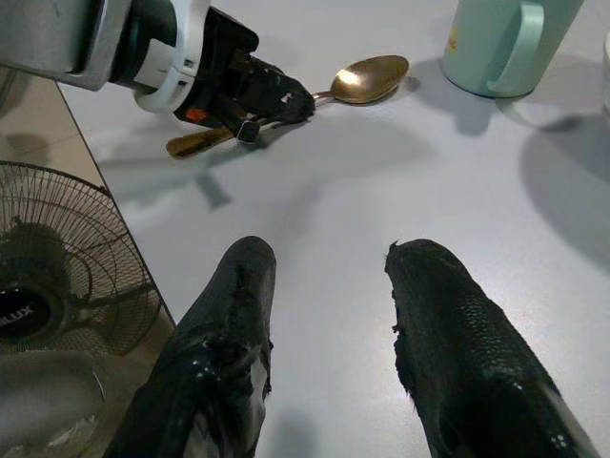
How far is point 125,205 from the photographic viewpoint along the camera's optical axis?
0.796 ft

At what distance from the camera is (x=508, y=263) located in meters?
0.21

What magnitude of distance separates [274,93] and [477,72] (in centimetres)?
15.7

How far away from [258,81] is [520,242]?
0.18m

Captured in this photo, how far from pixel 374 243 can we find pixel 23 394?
309mm

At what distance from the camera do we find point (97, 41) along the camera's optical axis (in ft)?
0.52

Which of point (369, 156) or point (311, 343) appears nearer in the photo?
point (311, 343)

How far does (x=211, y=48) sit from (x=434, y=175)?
6.05 inches

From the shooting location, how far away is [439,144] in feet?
0.88

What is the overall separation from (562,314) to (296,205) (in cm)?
15.2

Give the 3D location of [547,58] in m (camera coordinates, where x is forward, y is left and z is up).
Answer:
(0.280, -0.176, 0.122)

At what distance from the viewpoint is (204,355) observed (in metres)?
0.06

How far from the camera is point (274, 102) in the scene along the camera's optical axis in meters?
0.26

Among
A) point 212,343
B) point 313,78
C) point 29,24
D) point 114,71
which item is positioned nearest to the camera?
point 212,343

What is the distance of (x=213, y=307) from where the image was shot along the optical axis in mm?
69

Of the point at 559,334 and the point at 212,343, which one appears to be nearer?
the point at 212,343

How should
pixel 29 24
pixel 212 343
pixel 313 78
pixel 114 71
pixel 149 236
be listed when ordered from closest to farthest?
pixel 212 343
pixel 29 24
pixel 114 71
pixel 149 236
pixel 313 78

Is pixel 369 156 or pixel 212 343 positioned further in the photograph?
pixel 369 156

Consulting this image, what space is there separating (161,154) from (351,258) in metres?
0.15

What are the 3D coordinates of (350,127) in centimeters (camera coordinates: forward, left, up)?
(28.2, -3.3, 7.2)

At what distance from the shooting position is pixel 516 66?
0.26 meters

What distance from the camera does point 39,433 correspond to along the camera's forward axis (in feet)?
1.01

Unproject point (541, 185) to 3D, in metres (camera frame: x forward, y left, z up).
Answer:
(0.243, -0.149, 0.026)
